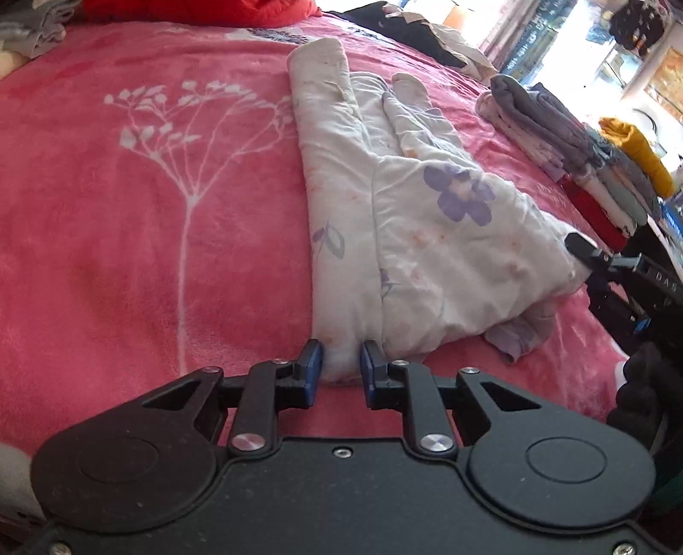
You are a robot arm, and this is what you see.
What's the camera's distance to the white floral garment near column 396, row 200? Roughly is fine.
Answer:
The camera is 7 in from the white floral garment near column 396, row 200.
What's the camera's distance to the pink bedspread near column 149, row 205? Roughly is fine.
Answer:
The camera is 6 in from the pink bedspread near column 149, row 205.
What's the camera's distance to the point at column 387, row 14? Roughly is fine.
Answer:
The camera is 33 in from the point at column 387, row 14.
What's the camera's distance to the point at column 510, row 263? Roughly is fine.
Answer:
The camera is 7 in from the point at column 510, row 263.
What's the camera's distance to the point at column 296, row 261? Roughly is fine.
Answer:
The camera is 7 in from the point at column 296, row 261.
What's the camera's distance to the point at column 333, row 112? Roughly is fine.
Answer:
The camera is 9 in from the point at column 333, row 112.
